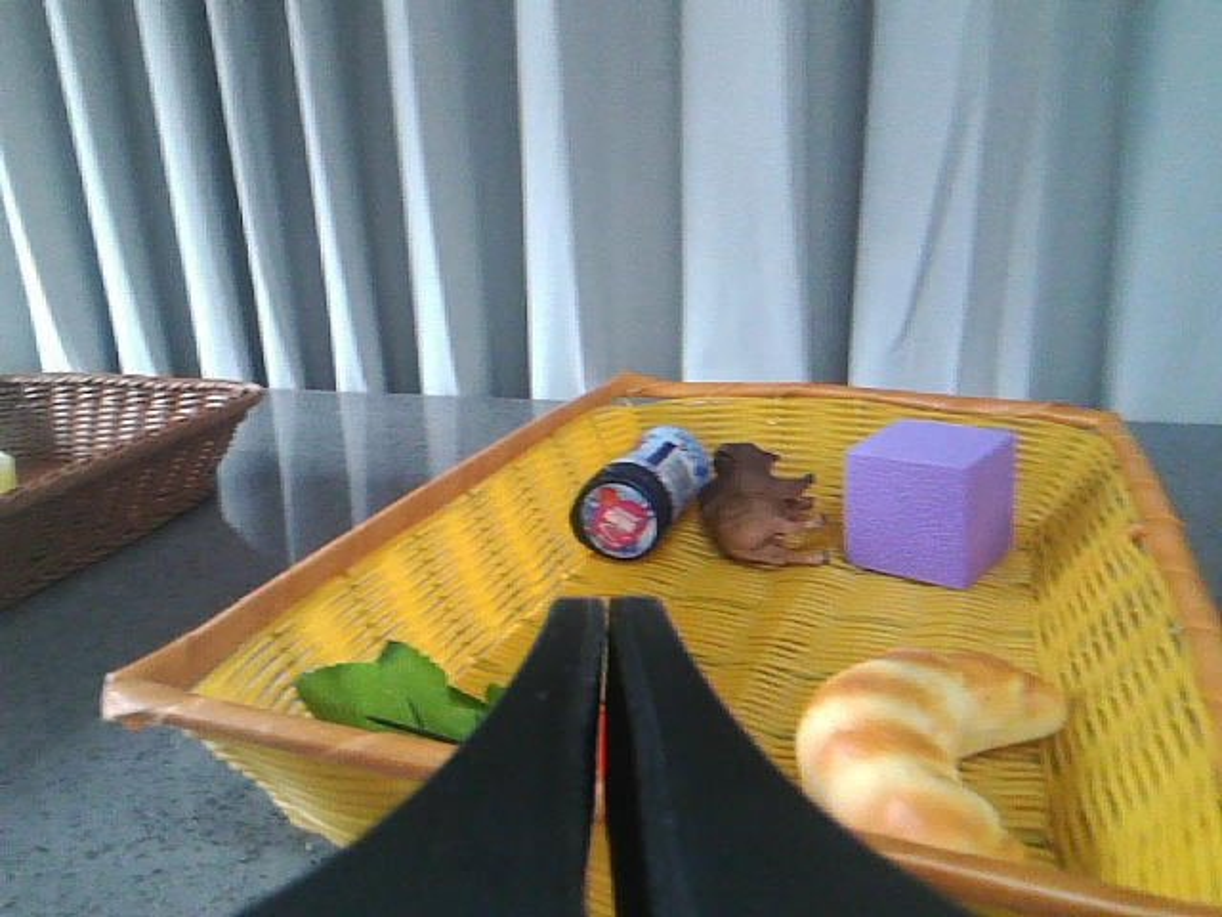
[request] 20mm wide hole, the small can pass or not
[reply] No
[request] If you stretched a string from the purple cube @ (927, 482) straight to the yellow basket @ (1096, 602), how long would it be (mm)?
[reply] Estimated: 88mm.
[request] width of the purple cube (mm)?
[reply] Around 81mm across.
